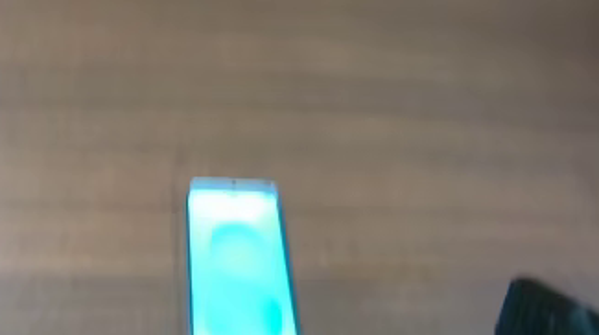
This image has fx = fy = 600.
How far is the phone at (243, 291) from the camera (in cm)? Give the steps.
True size: about 6.8 cm
Edge pixels: (190, 293), (291, 290)
Apparent size = sqrt((291 - 190)^2 + (293 - 290)^2) = 101 px
Distance from the camera = focal length * true size / apparent size = 600 * 6.8 / 101 = 40.4 cm
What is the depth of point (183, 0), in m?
0.587
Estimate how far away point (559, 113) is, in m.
0.580
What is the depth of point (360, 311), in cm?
40.3
